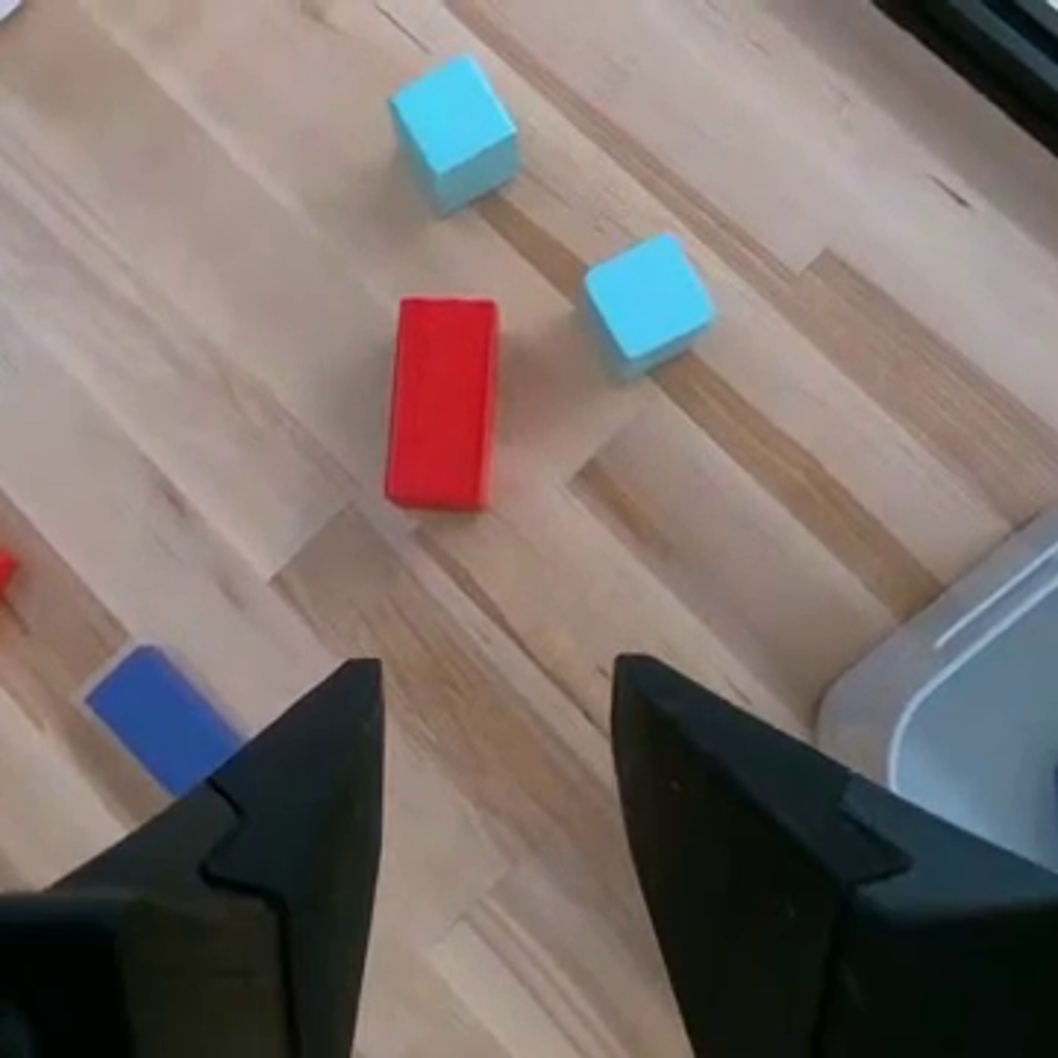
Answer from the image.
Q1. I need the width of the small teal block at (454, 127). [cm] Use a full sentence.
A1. The small teal block at (454, 127) is approximately 3.2 centimetres in width.

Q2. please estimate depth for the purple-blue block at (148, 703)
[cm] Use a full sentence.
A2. Looking through the camera, the purple-blue block at (148, 703) is about 29.8 centimetres away.

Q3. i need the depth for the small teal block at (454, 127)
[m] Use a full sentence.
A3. The small teal block at (454, 127) is at a depth of 0.289 metres.

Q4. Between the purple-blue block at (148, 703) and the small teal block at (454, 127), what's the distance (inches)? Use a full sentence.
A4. A string stretched from the purple-blue block at (148, 703) to the small teal block at (454, 127) would measure 7.9 inches.

